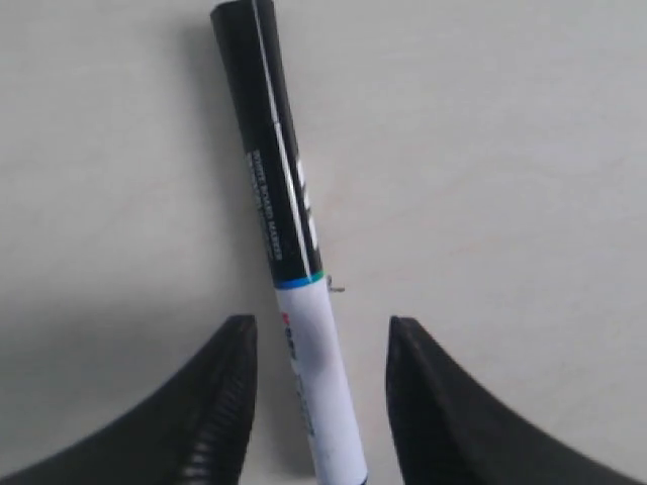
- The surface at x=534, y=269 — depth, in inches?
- 5.8 inches
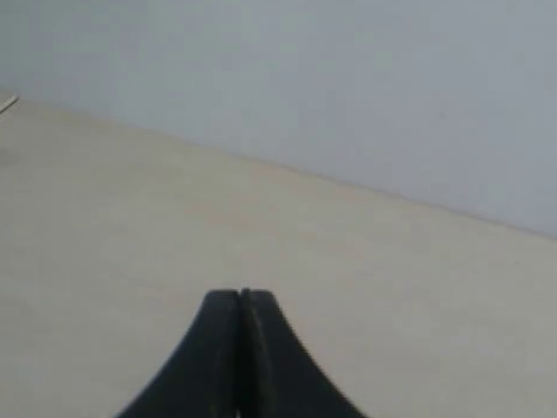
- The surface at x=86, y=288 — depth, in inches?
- 19.5 inches
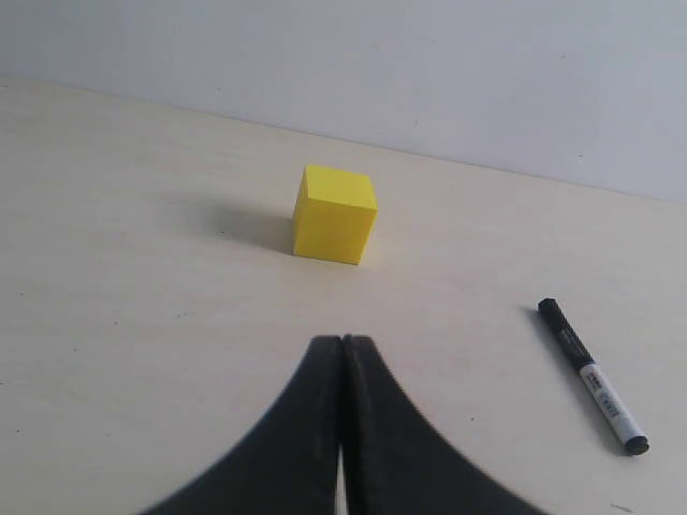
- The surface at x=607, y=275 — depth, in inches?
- 22.0 inches
